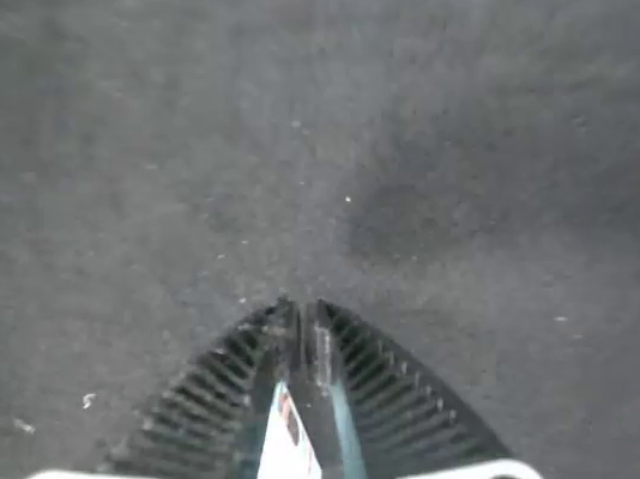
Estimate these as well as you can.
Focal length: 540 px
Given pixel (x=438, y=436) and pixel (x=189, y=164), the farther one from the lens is pixel (x=189, y=164).
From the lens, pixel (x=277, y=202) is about 0.13 m away.
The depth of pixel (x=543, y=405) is 0.16 m.
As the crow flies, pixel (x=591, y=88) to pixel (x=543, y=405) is 0.09 m.
